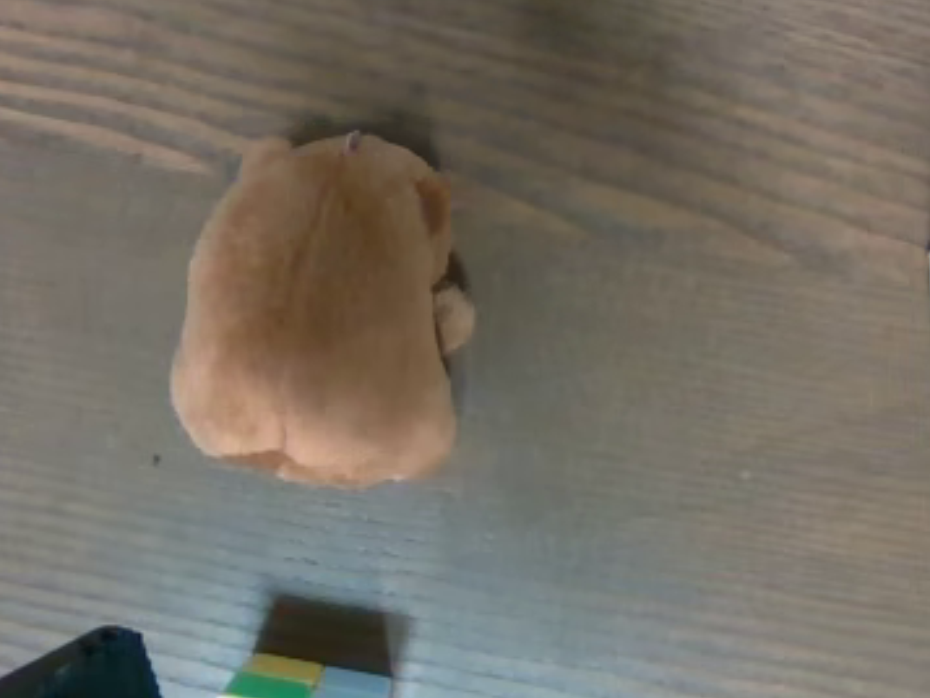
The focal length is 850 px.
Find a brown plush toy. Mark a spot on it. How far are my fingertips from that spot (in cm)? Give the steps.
Where the fingertips would meet: at (533, 676), depth ~ 9.5 cm
Brown plush toy: at (311, 391), depth ~ 22.8 cm
Forward = object depth - fingertip depth = 22.8 - 9.5 = 13.3 cm
Right of the fingertips ~ -6.1 cm
Down from the fingertips ~ -3.0 cm
Distance = sqrt(forward**2 + right**2 + down**2) = sqrt(13.3**2 + (-6.1)**2 + (-3.0)**2) = 14.9 cm
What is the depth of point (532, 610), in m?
0.311
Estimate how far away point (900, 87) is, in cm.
34.4
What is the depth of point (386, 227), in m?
0.239
